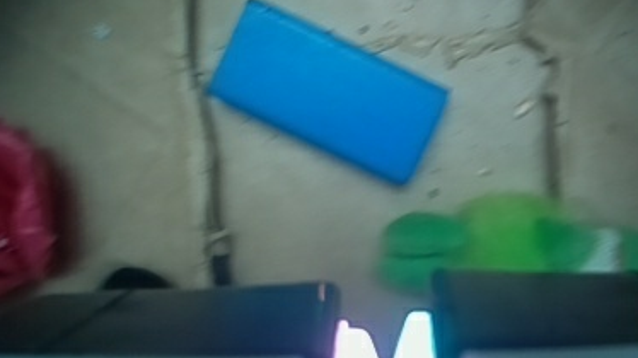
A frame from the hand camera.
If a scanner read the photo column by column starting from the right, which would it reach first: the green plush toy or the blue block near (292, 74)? the green plush toy
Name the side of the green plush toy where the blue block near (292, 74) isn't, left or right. right
